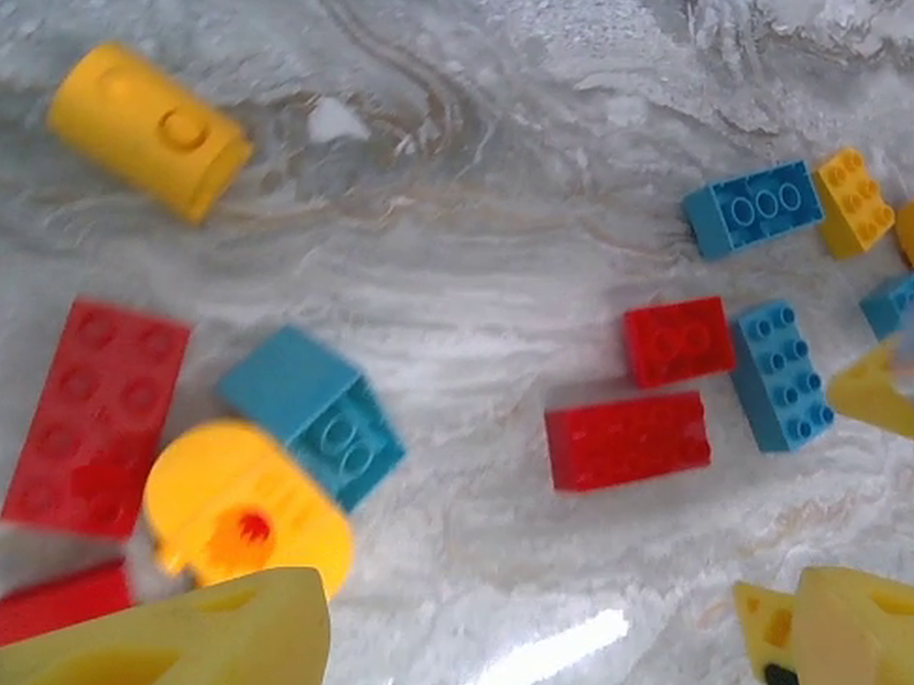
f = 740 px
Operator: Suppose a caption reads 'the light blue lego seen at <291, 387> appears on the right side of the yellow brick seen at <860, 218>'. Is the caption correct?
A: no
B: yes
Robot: A
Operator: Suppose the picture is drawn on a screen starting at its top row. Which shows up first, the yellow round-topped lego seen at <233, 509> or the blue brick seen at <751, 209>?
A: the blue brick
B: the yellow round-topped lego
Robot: A
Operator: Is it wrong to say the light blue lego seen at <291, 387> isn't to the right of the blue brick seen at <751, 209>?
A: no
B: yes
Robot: A
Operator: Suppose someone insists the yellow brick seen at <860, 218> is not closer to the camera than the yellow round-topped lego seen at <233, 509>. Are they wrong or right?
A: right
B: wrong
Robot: A
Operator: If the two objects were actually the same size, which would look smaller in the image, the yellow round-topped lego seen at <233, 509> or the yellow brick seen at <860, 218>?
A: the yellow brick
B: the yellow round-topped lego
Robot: A
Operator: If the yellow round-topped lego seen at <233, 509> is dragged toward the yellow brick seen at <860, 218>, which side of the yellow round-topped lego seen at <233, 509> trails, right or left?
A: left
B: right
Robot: A
